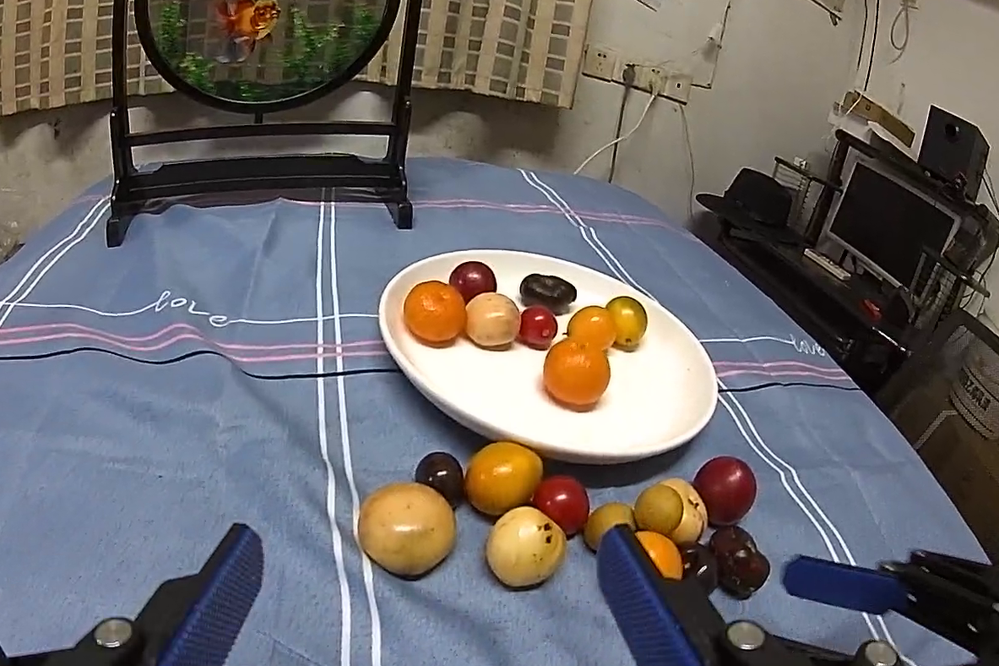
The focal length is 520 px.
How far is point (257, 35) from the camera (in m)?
0.457
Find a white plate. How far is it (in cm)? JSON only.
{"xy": [660, 397], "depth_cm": 36.1}
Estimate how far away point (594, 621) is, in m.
0.219
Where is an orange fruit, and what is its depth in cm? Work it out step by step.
Position in the image: (435, 309)
Opposite edges: (434, 281), (434, 344)
Apparent span = 344 - 281 = 63 px
Actual span ≈ 4.6 cm
Depth = focal length × actual span / apparent span = 520 × 4.6 / 63 = 38.0 cm
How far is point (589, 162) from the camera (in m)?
1.229
